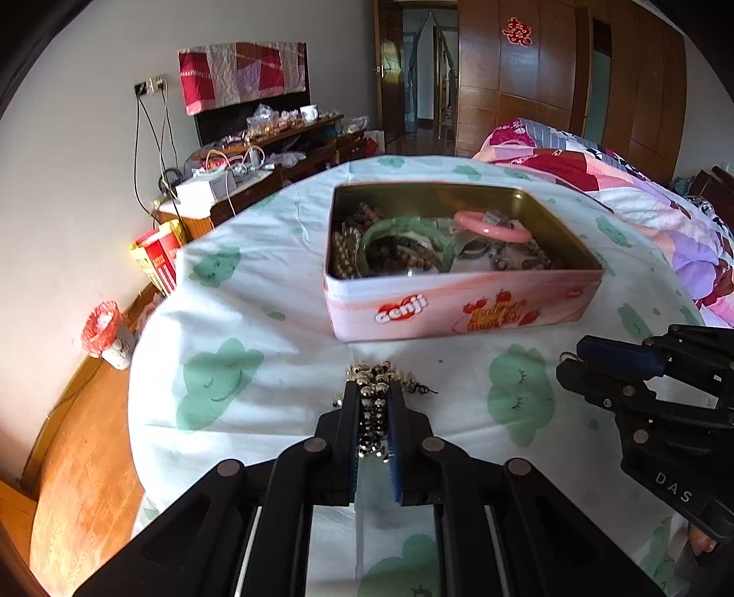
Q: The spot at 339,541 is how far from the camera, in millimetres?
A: 87 millimetres
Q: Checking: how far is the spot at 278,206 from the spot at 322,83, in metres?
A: 2.157 metres
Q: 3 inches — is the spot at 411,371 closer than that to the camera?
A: Nope
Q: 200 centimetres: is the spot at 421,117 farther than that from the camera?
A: Yep
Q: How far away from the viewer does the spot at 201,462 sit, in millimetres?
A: 110 millimetres
